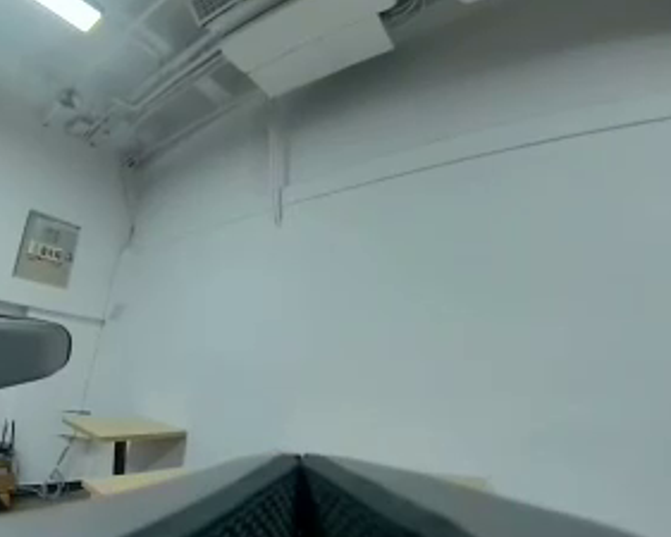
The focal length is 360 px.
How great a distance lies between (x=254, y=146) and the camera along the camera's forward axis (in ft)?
6.958

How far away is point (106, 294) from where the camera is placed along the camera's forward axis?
7.824ft

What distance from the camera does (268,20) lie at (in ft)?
4.696

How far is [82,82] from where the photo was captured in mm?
1782

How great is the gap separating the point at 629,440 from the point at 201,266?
2.164 metres

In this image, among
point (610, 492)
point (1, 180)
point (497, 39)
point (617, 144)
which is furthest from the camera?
point (1, 180)

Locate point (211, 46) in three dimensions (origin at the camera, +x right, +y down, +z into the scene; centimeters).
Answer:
(-66.5, -123.7, 175.6)

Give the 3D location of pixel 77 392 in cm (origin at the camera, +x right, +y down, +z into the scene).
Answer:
(-180.4, 87.1, 209.5)

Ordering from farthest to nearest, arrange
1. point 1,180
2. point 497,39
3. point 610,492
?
1. point 1,180
2. point 497,39
3. point 610,492

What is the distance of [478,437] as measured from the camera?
116.5 cm

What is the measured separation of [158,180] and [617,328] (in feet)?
9.570

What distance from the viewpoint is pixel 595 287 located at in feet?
3.659

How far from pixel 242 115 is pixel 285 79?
1.959 ft

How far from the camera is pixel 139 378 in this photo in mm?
2106

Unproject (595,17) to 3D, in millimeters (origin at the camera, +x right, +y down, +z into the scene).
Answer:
(1228, -1167, 1317)

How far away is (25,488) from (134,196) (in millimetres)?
2306

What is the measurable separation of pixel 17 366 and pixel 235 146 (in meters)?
2.311

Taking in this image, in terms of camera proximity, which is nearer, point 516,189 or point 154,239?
point 516,189

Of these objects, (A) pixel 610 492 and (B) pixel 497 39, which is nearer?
(A) pixel 610 492

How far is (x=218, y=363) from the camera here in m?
1.815

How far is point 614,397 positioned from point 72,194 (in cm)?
322.9

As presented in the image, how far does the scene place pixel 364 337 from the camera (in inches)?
58.08

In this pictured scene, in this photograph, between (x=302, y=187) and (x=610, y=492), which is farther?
(x=302, y=187)
